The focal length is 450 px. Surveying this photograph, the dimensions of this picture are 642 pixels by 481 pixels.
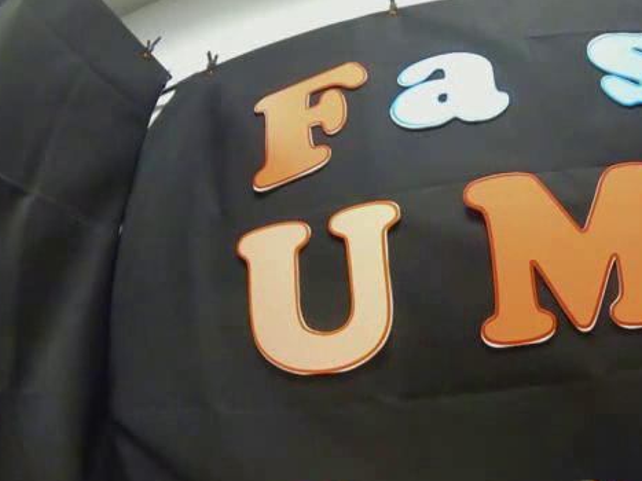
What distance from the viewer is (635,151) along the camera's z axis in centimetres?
61.9

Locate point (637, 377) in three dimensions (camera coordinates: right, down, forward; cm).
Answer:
(47.0, 23.0, 50.5)

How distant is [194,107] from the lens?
107.0cm

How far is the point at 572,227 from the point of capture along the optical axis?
606 mm

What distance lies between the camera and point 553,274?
59.3 cm

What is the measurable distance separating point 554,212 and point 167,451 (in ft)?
2.812

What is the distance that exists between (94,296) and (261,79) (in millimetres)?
668

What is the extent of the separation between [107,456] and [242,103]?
928 mm

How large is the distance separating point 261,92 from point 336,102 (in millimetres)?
216

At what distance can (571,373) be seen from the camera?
0.543 meters

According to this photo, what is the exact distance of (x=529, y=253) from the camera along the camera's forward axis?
0.616m

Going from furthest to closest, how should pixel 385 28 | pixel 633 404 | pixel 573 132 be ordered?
pixel 385 28
pixel 573 132
pixel 633 404

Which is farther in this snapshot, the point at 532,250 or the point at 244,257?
the point at 244,257

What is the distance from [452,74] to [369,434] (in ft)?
2.553

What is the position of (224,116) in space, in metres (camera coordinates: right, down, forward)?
(-0.248, -0.338, 1.011)

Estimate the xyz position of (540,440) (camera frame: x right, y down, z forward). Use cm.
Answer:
(31.4, 34.0, 52.8)

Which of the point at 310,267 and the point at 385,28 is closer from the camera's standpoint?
the point at 310,267

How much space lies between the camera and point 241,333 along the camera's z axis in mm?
754

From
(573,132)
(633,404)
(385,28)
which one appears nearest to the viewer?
(633,404)

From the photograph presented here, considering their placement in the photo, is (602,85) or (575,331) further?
(602,85)

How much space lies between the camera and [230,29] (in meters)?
1.343

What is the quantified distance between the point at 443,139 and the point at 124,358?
787mm

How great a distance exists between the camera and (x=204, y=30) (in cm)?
141.3
